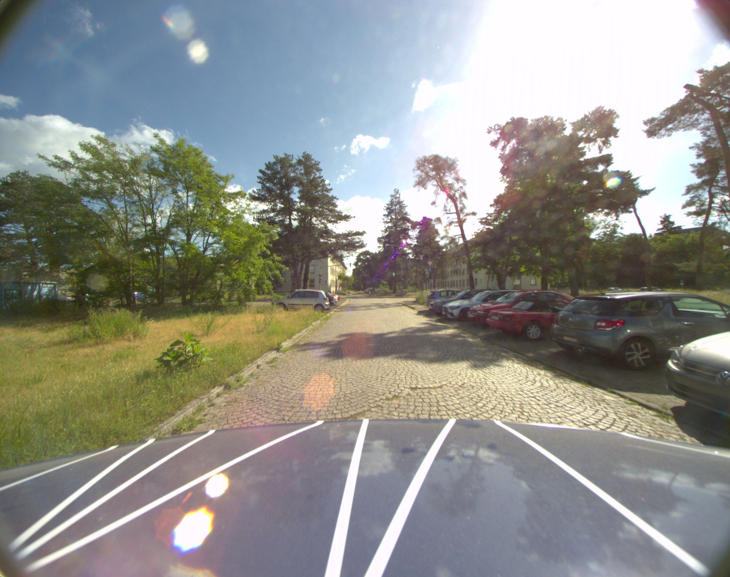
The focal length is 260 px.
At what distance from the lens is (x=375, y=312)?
57.0 ft

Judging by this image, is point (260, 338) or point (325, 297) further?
point (325, 297)

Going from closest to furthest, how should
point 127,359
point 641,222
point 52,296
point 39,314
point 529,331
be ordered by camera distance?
point 127,359
point 529,331
point 39,314
point 52,296
point 641,222

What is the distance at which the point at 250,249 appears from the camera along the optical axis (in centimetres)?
1443

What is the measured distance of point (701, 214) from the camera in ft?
132

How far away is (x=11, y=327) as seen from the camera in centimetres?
925

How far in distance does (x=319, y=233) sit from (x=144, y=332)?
28.3 meters

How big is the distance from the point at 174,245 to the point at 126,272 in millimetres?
3277

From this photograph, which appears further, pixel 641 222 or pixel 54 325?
pixel 641 222

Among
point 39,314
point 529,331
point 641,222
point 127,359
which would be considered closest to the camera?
point 127,359

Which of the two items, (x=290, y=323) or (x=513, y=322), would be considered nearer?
(x=513, y=322)

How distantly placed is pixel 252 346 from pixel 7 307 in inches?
595

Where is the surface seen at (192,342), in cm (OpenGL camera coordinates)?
(-537, -158, -792)

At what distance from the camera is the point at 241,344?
264 inches

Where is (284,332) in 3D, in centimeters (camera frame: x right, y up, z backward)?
(-295, -147, -927)

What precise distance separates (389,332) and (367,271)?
63.1 meters

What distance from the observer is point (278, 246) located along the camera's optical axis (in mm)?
33600

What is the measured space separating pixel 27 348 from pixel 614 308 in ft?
46.2

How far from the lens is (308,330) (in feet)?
33.6

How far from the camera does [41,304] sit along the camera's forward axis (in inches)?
506

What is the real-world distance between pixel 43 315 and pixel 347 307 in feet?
57.5

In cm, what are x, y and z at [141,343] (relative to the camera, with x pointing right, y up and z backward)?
(-653, -149, -745)

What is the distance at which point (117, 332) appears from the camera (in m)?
7.18
